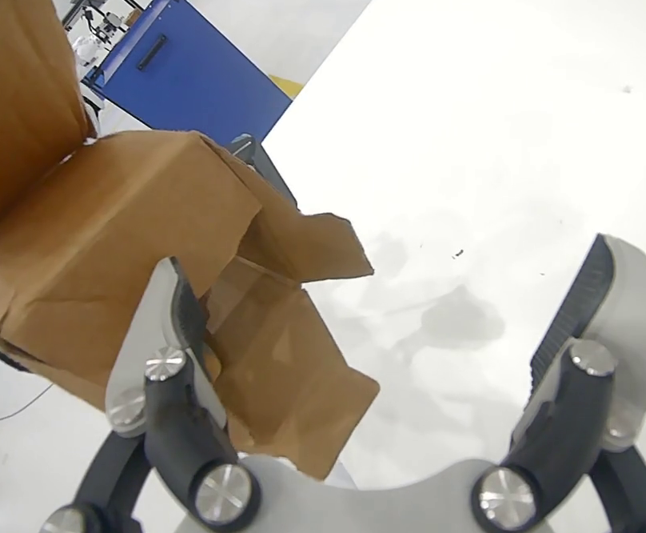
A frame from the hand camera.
For this image, determine the depth of pixel (518, 237).
Answer:
roughly 0.316 m
Depth to pixel (47, 276), please.
Answer:
roughly 0.113 m
How far does the camera sit from pixel (482, 315)?
Answer:
roughly 0.311 m
Determine the distance from pixel (47, 276) to pixel (78, 323).
Answer:
roughly 0.016 m
